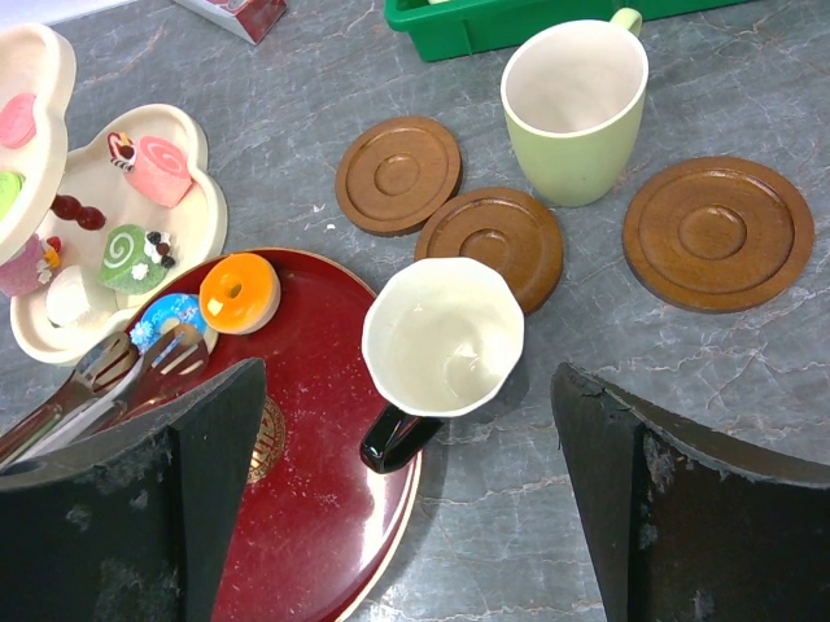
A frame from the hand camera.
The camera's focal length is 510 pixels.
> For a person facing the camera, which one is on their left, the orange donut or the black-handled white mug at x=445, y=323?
the black-handled white mug
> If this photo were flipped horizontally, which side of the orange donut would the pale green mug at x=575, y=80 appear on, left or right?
left
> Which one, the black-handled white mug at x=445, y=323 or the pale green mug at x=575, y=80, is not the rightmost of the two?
the black-handled white mug
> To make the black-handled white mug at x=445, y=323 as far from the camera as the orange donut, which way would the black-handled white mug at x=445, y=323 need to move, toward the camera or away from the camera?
away from the camera
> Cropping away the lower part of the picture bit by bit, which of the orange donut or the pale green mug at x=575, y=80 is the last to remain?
the pale green mug
